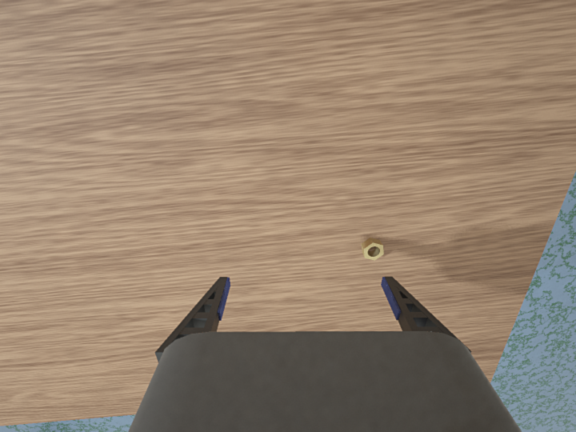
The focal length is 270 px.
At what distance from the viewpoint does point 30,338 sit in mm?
277

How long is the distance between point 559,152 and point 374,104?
148 mm

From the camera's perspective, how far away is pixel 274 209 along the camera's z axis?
0.218m

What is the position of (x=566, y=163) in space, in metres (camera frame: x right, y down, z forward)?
(0.211, -0.040, 0.207)

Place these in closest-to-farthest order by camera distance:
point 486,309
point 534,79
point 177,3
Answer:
point 177,3
point 534,79
point 486,309

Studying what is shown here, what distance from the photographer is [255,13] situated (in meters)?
0.159

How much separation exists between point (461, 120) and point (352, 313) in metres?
0.192

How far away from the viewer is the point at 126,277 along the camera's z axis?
245mm

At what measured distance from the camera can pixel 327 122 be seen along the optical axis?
0.189 m

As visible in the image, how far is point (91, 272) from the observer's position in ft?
0.792

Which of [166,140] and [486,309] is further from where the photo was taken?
[486,309]

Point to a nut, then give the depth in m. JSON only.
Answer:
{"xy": [374, 252], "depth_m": 0.235}

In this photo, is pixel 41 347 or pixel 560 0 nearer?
pixel 560 0

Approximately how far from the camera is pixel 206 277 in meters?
0.247

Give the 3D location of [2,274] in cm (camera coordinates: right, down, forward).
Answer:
(-25.1, 5.2, 24.0)

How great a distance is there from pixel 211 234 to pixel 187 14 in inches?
5.85

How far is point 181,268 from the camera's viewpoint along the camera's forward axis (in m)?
0.242

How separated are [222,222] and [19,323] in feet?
0.775
